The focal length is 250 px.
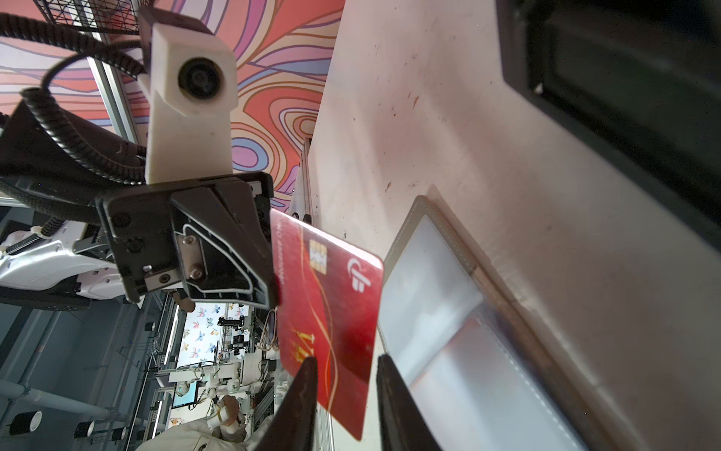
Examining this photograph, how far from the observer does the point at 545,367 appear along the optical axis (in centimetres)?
9.3

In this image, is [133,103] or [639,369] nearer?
[639,369]

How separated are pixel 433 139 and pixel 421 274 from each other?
0.081 m

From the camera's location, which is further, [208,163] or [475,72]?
[208,163]

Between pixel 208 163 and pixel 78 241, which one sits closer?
pixel 208 163

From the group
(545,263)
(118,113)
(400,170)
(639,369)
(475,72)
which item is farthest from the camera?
(118,113)

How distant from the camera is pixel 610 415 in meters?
0.077

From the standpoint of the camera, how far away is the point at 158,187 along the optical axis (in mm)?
143

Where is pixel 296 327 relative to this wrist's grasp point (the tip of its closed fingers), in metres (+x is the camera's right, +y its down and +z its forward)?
(-0.022, -0.007, 0.020)

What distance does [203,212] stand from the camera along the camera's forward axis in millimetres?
135

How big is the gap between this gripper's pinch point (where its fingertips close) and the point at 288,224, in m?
0.055

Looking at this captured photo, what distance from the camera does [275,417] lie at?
67 mm

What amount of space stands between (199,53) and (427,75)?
0.138 metres

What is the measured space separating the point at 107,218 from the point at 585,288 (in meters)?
0.210

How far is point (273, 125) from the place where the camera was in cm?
58.5

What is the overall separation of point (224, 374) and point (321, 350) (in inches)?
43.75

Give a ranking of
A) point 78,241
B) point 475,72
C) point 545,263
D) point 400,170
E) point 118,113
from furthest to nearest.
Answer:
point 118,113 > point 78,241 > point 400,170 > point 475,72 > point 545,263

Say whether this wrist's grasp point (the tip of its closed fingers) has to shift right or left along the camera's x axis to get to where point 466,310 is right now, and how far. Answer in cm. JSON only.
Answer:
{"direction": "right", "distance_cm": 5.8}

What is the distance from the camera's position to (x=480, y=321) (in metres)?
0.109

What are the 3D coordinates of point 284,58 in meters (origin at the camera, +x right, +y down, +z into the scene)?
(-0.120, -0.300, 0.488)

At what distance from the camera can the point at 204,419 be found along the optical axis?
94.4 centimetres

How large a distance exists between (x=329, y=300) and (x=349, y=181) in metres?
0.226

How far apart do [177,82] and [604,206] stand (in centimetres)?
17.9

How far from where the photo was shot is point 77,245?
25.4 centimetres

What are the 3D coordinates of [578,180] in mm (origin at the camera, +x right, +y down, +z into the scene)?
(81, -15, 88)

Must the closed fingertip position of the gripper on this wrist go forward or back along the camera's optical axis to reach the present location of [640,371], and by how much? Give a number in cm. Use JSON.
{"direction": "back", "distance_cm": 2.3}

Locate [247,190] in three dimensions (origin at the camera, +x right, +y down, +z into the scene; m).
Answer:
(-0.062, -0.020, 0.158)
